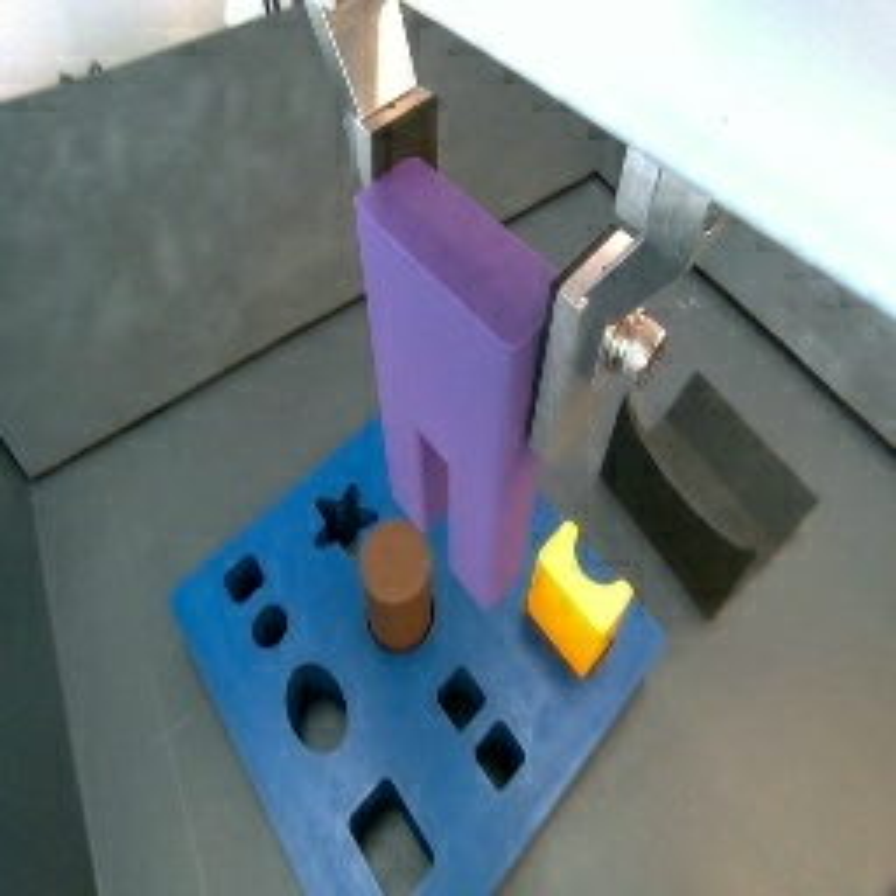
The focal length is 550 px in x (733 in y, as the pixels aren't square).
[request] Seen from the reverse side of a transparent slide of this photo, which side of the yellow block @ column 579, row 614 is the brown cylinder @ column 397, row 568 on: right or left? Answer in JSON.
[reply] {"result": "right"}
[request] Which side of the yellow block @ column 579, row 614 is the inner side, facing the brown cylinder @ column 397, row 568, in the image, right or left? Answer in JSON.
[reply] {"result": "left"}
